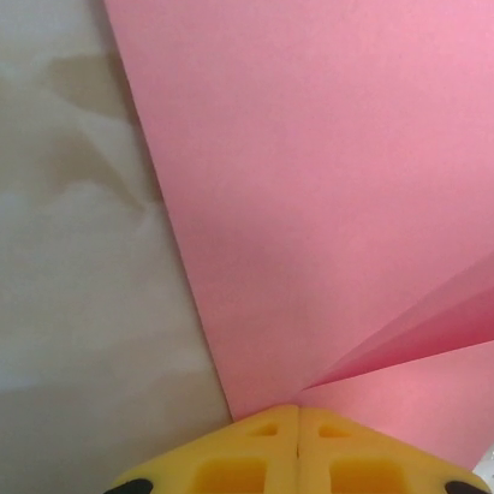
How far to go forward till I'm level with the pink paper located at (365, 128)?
0.6 inches
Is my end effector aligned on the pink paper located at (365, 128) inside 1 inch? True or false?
False
